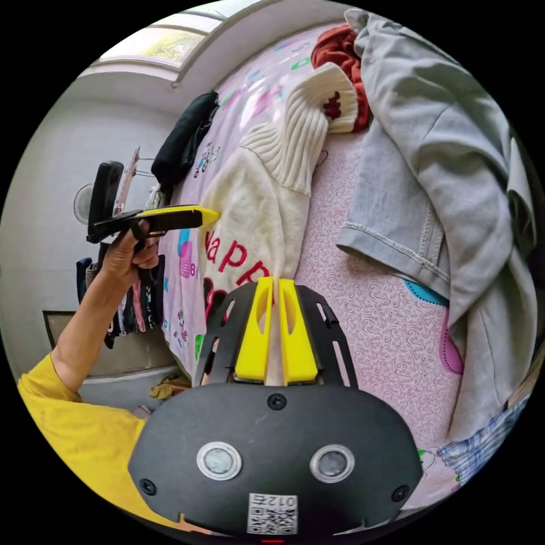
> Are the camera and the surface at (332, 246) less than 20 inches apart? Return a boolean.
True
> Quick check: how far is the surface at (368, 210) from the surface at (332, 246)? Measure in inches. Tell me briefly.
About 2.3 inches.
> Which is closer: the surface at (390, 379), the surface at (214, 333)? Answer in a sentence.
The surface at (214, 333) is the nearer one.
